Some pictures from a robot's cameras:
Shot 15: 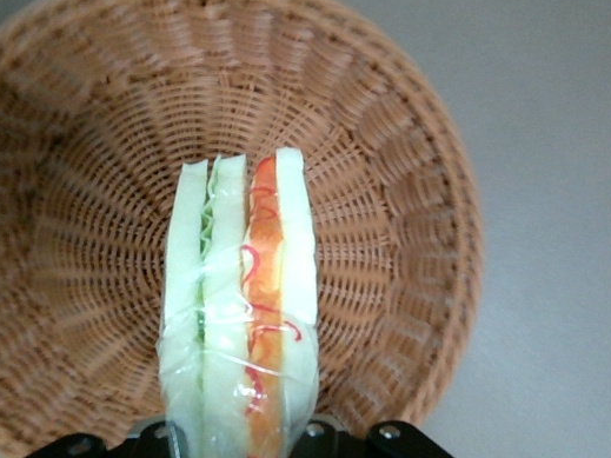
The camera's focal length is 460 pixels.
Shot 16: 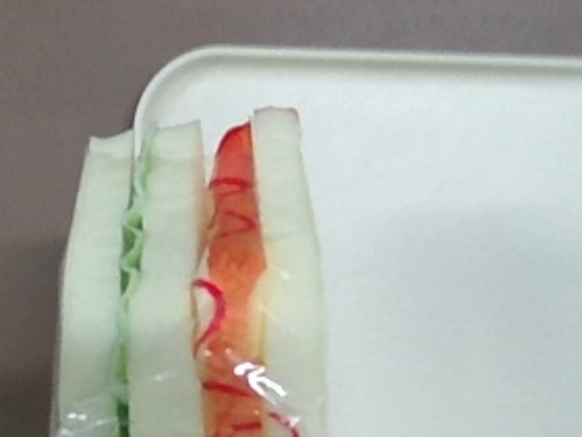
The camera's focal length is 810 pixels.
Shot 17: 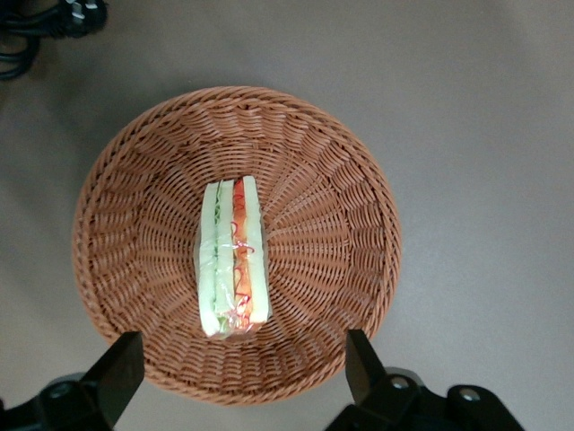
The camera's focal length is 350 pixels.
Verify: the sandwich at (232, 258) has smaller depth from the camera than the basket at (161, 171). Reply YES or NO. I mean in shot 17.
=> YES
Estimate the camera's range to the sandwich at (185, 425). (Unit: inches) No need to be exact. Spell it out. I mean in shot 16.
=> Four inches
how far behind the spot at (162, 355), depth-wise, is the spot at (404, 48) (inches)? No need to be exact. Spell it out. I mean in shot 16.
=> Nine inches
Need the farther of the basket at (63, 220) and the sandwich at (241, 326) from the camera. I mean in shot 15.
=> The basket
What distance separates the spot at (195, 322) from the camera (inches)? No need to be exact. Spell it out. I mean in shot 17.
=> Fourteen inches
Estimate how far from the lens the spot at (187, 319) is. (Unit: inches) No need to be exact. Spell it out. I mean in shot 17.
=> Fourteen inches
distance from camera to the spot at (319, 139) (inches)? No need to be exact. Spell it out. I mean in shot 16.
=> Thirteen inches
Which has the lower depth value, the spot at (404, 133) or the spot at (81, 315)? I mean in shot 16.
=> The spot at (81, 315)
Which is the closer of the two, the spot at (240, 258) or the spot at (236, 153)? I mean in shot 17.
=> The spot at (240, 258)
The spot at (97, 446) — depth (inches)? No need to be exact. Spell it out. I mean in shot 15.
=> Four inches
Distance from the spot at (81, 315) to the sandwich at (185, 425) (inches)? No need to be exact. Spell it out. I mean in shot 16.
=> One inch
